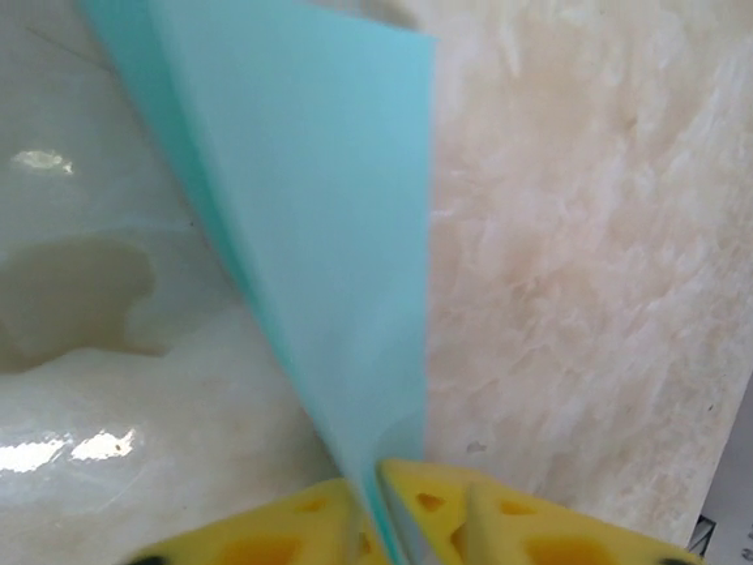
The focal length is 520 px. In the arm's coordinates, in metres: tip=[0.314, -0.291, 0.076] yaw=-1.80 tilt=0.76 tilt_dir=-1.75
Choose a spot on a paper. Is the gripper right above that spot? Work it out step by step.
Paper: pixel (285, 107)
Where the gripper would land: (250, 376)
Gap right in the picture ≈ 0.017 m
Gap up in the picture ≈ 0.065 m
Picture right, in the arm's axes = (cos(yaw), sin(yaw)) = (cos(-1.80), sin(-1.80)) = (-0.227, -0.974)
Picture up, in the arm's axes = (-sin(yaw), cos(yaw)) = (0.974, -0.227)
Move = gap right × picture right + gap up × picture up = 0.017 × (-0.227, -0.974) + 0.065 × (0.974, -0.227) = (0.059, -0.031) m
Target = tip + move = (0.314, -0.291) + (0.059, -0.031) = (0.373, -0.322) m
Distance to move = √(0.059² + (-0.031)²) = 0.067 m
Lined up (within 0.02 m)? 0.067 ≥ 0.02, so no
